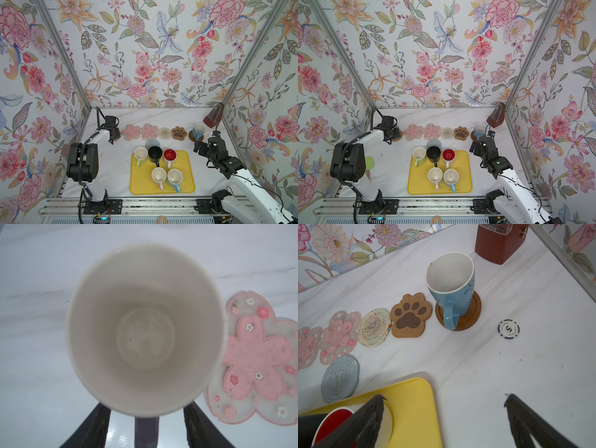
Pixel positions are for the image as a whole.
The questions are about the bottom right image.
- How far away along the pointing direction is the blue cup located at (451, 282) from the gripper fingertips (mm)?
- 212 mm
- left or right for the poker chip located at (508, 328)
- Right
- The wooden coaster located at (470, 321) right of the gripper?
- Yes
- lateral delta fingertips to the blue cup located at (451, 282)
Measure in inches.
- Right 0.8 in
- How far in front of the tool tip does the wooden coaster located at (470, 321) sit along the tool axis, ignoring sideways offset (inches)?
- 7.5 in
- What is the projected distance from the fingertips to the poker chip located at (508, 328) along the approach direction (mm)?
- 167 mm
